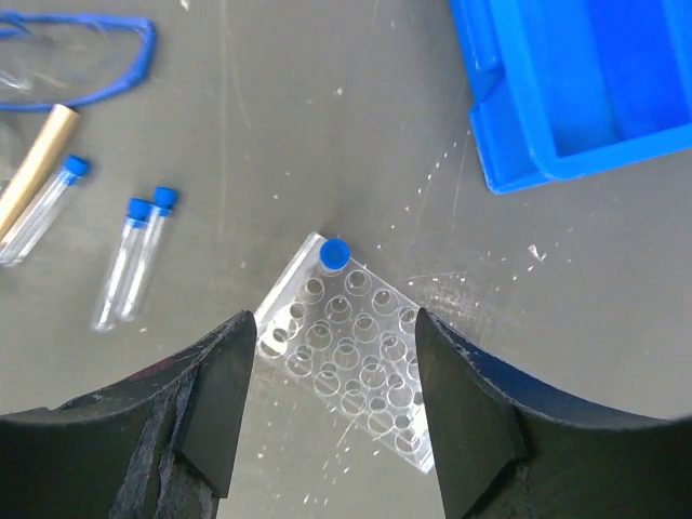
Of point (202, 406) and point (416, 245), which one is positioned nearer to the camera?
point (202, 406)

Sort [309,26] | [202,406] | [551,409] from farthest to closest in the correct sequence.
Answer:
[309,26] → [202,406] → [551,409]

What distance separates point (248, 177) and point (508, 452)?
236mm

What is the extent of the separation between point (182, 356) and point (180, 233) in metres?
0.189

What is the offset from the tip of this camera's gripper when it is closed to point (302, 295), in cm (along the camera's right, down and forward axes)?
(-2.4, 0.1, 12.3)

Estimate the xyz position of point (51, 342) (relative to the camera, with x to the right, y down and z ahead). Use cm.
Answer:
(-19.3, 5.2, 27.5)

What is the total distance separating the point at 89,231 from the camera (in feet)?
0.893

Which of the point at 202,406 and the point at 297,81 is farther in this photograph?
the point at 297,81

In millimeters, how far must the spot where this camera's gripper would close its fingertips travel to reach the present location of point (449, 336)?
45

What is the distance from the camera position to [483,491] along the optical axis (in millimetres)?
80

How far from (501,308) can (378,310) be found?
0.078 metres

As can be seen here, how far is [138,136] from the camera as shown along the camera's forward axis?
27.0cm

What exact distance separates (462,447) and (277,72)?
24.7cm

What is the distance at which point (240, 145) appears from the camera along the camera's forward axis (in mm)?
269

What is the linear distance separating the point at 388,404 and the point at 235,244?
14.3 cm

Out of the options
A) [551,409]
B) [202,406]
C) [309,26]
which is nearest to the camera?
[551,409]

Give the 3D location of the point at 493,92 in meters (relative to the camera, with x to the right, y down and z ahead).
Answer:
(0.080, -0.092, 0.228)

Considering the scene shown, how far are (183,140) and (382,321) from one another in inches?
6.78

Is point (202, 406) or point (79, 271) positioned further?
point (79, 271)

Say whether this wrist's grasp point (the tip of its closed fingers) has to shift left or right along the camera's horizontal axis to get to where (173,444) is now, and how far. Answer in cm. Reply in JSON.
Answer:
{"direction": "left", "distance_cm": 2.8}

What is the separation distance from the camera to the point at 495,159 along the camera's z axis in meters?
0.248

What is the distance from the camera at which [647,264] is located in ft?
0.881

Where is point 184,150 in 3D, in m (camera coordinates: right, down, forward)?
(-0.103, -0.072, 0.270)

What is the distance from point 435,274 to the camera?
27.0cm

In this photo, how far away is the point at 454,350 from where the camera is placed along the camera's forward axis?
0.106 meters

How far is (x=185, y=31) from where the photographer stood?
268mm

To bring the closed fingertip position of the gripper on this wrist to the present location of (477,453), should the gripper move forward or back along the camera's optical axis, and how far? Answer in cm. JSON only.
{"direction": "back", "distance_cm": 6.5}
